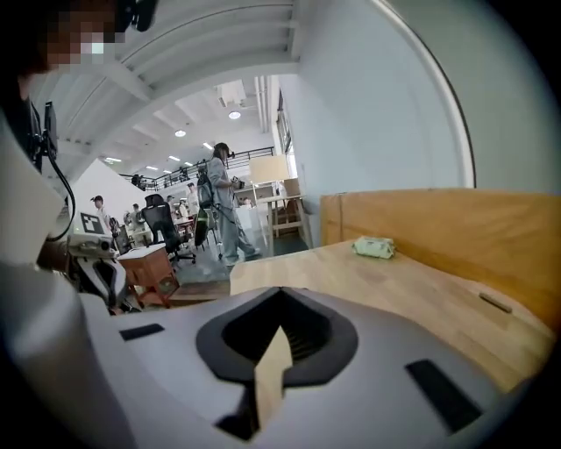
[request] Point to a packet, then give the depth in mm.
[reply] (374, 247), 462 mm
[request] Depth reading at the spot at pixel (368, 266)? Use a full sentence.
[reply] The picture puts the spot at pixel (368, 266) at a depth of 425 mm.
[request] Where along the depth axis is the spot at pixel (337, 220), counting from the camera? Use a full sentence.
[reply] From the lens, the spot at pixel (337, 220) is about 1015 mm away.
